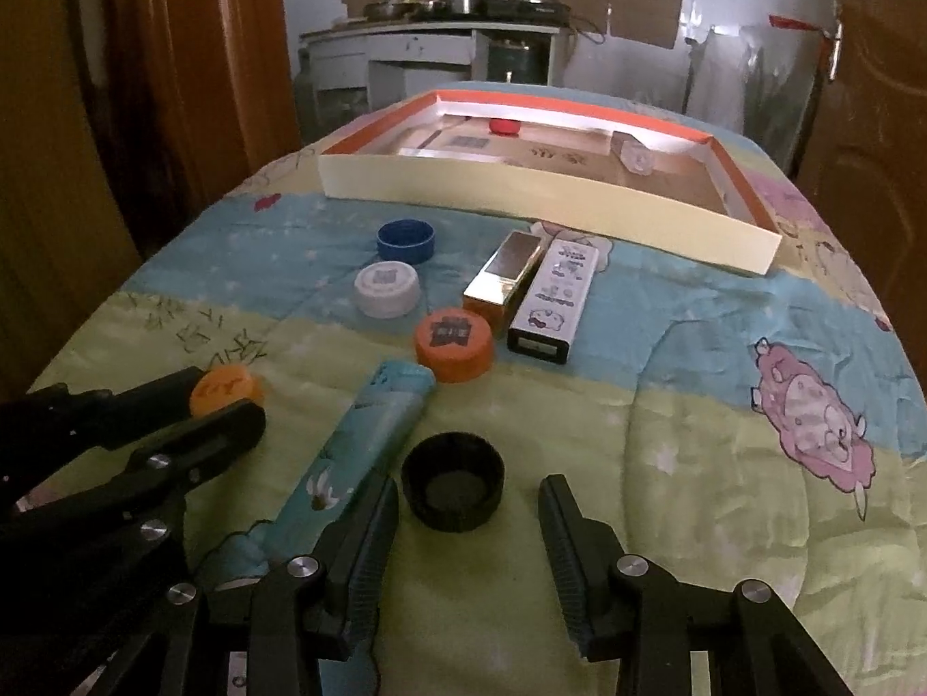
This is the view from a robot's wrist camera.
How wide is the darker orange cap at <454, 346>, for grasping purposes in m? Answer in a sentence. -> Edge to edge, the darker orange cap at <454, 346> spans 0.029 m.
I'd like to know which is nearer the camera: the blue cap at <406, 239> or the long blue box at <355, 456>. Answer in a sentence. -> Comparing how far the blue cap at <406, 239> and the long blue box at <355, 456> are from the camera, the nearer is the long blue box.
Give the depth of the patterned quilt at <718, 456> relative to the camera. (in m) Answer in a sentence. -> The distance between the lens and the patterned quilt at <718, 456> is 0.132 m.
Between the red cap at <504, 126> and the small pale block at <637, 159>, which is at greater depth? Answer in a sentence. -> Of the red cap at <504, 126> and the small pale block at <637, 159>, the more remote from the camera is the red cap.
Does the white cartoon box at <558, 298> surpass 0.01 m in width? -> Yep
